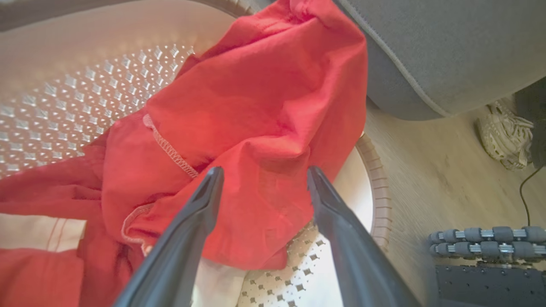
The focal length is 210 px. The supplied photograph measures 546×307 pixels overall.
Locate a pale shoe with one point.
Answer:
[506, 136]

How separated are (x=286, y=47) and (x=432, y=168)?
0.60 m

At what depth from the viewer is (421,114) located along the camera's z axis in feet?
1.13

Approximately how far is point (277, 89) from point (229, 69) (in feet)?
0.12

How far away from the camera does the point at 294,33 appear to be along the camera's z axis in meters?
0.12

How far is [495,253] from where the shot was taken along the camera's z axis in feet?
0.91

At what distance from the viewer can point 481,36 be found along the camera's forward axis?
242 mm

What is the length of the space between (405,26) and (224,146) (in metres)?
0.30

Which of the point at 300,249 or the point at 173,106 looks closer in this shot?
the point at 173,106

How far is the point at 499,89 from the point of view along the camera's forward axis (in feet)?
0.89

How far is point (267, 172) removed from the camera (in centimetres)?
14.7

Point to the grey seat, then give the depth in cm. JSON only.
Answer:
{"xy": [447, 50], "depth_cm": 27.0}

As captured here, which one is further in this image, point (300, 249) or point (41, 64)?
point (300, 249)

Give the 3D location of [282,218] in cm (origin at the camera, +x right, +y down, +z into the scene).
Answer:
(0.8, 5.3, 15.7)

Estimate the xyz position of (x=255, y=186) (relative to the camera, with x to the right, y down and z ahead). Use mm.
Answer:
(-11, 27, 147)

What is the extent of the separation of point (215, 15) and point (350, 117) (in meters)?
0.12

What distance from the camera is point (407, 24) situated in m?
0.28

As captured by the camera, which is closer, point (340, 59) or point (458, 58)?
point (340, 59)

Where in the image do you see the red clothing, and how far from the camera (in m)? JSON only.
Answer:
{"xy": [256, 110], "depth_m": 0.157}

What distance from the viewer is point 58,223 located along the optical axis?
0.15m
